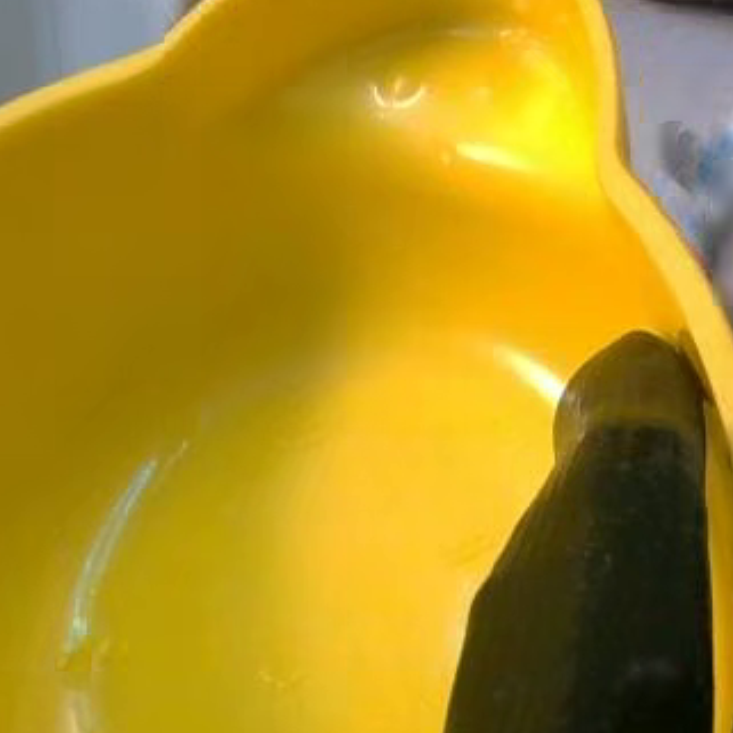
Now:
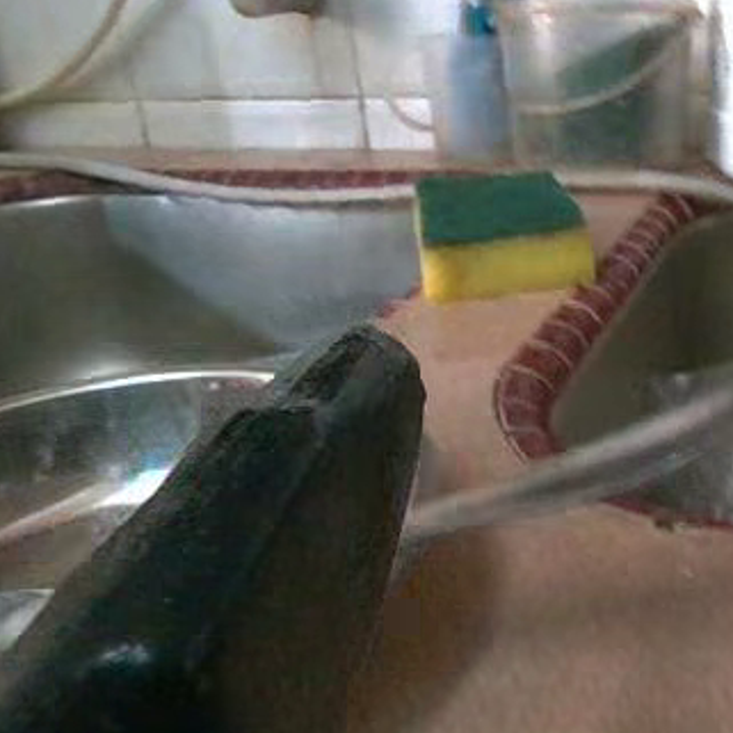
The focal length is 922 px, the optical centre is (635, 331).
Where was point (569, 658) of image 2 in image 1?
out of view
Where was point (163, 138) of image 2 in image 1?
hidden
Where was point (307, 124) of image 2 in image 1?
hidden
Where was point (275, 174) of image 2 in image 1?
hidden
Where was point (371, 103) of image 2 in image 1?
hidden
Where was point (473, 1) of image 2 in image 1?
hidden
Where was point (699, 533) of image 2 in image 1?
out of view
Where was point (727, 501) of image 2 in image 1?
out of view
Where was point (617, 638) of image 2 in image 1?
out of view
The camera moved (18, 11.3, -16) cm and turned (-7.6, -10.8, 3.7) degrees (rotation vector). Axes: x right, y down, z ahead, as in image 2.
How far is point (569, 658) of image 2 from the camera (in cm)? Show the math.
Same point in image 1: out of view, so can't triangulate
Depth by eye ≈ 17.2 cm
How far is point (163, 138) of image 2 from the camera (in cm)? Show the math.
Same point in image 1: hidden, so can't triangulate
Depth by eye ≈ 68.4 cm
